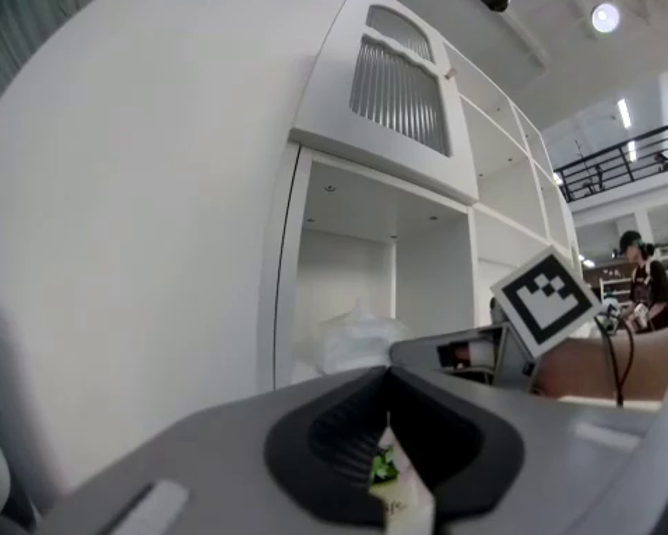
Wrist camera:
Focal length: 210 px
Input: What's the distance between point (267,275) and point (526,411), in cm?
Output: About 19.6 cm
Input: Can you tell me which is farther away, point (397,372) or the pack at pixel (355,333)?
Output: The pack at pixel (355,333)
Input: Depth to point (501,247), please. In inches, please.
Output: About 19.2 in
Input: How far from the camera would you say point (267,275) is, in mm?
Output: About 193 mm
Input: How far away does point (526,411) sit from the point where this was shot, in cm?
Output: About 3.9 cm
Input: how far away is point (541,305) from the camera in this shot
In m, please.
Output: About 0.103 m
